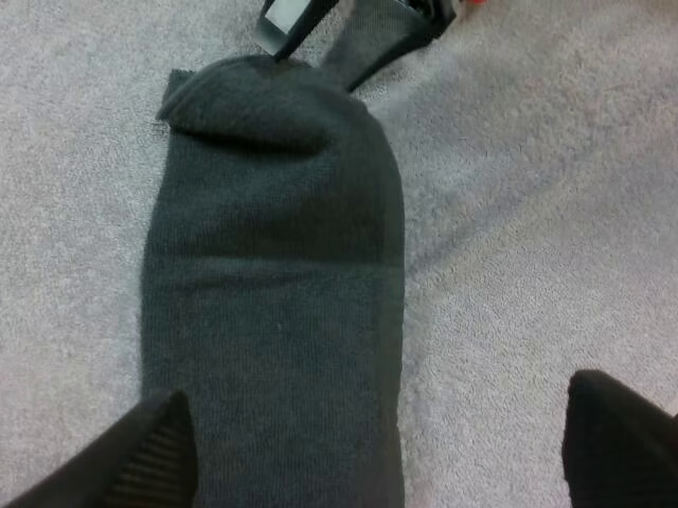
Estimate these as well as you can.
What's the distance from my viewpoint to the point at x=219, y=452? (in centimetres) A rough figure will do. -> Roughly 32 centimetres from the viewpoint.
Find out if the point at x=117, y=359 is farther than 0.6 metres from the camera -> No
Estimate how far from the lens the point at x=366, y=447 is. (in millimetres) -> Its depth is about 329 millimetres.
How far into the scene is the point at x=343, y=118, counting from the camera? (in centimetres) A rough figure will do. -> 38 centimetres from the camera.
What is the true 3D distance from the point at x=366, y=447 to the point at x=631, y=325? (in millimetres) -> Around 171 millimetres.
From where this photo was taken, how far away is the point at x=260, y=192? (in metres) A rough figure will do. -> The point at x=260, y=192 sits about 0.36 metres away.
